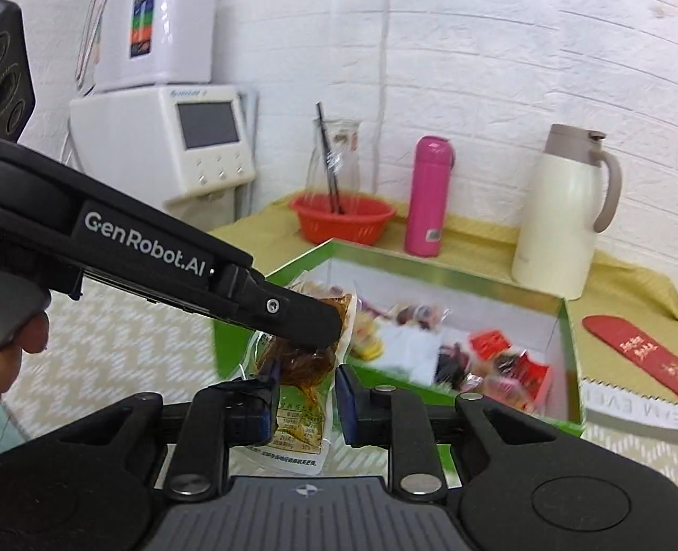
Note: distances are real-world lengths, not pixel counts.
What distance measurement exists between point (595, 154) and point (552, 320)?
0.28 metres

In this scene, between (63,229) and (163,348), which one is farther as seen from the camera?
(163,348)

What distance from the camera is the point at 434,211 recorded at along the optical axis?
633 mm

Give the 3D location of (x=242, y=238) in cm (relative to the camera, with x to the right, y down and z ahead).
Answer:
(-16.3, -6.3, 65.5)

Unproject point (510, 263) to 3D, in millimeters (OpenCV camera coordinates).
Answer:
(302, -21, 648)

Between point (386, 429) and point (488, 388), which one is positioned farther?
point (488, 388)

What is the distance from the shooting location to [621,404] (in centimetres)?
30.7

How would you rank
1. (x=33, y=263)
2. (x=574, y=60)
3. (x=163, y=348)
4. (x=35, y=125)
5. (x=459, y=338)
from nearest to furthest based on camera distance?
(x=33, y=263) < (x=163, y=348) < (x=459, y=338) < (x=574, y=60) < (x=35, y=125)

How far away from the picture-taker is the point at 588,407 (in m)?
0.31

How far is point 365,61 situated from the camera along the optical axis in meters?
0.68

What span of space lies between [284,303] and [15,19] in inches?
5.17

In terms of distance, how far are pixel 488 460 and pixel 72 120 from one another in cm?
107.0

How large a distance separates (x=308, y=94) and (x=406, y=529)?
81.6 centimetres

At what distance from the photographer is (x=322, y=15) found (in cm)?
67.6

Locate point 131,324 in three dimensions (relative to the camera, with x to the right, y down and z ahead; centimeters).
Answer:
(-22.1, 5.3, 37.9)

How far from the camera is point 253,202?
897mm

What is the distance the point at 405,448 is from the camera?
6.9 centimetres

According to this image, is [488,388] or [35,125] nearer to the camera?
[488,388]

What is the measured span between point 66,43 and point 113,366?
0.98m

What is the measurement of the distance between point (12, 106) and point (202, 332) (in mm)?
308

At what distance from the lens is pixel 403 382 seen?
0.762 feet

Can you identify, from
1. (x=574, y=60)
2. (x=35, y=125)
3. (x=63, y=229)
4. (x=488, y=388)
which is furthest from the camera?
(x=35, y=125)

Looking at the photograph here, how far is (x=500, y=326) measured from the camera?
15.88 inches
